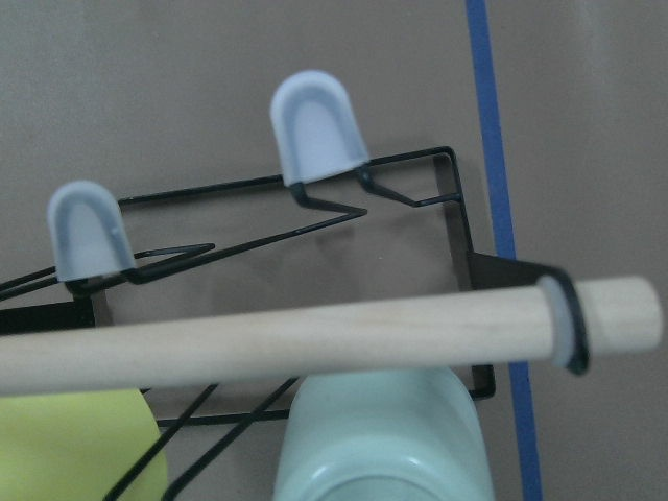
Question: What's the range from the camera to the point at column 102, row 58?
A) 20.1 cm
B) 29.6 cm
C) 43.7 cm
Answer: B

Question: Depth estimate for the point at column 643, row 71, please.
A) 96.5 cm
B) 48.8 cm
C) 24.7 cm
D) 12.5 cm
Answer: C

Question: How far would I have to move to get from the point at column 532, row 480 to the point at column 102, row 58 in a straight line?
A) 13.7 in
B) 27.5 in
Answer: A

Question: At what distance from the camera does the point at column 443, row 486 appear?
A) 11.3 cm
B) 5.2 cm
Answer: A

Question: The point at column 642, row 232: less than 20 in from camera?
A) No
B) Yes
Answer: B

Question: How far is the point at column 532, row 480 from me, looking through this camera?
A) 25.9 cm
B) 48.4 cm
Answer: A

